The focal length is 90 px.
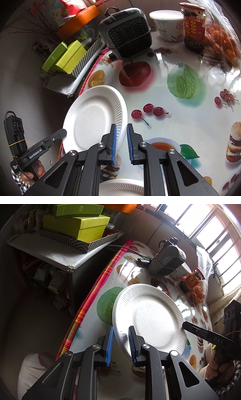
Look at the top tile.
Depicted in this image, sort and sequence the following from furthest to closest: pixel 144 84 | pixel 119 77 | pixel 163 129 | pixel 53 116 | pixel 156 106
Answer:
pixel 53 116, pixel 119 77, pixel 144 84, pixel 156 106, pixel 163 129

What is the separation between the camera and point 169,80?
0.169 meters

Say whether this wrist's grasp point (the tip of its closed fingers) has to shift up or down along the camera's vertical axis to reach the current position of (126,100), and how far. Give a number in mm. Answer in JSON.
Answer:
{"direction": "up", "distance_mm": 41}

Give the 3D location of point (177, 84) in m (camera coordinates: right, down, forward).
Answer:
(0.114, -0.036, 0.158)

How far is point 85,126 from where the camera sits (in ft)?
0.579

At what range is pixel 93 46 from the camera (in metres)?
0.358

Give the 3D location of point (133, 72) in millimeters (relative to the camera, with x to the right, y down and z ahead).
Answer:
(33, -72, 218)

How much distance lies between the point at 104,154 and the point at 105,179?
0.140 metres

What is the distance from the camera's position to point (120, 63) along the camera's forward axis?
0.254 m

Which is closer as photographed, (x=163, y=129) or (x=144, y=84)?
(x=163, y=129)

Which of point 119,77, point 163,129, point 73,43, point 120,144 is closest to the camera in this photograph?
point 120,144

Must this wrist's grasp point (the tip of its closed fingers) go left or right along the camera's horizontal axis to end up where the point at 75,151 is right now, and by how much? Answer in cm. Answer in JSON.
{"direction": "left", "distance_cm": 4.0}

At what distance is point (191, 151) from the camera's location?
10.2 centimetres

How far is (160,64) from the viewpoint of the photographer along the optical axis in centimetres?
19.4

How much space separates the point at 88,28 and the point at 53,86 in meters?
0.422

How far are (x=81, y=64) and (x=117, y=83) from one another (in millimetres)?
229

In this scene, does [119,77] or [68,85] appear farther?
[68,85]

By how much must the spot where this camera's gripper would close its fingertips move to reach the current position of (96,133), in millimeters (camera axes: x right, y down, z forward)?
(-43, 19, 28)

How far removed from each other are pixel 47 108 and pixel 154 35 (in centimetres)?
110.3

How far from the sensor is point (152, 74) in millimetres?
193

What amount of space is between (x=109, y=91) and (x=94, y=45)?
33.1 cm

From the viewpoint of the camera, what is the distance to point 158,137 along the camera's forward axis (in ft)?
0.461

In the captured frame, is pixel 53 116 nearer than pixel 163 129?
No

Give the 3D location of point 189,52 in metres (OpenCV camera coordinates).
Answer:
(0.183, -0.131, 0.166)

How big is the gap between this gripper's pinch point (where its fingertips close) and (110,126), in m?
0.027

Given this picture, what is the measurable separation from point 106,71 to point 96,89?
102mm

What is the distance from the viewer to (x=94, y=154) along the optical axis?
0.213ft
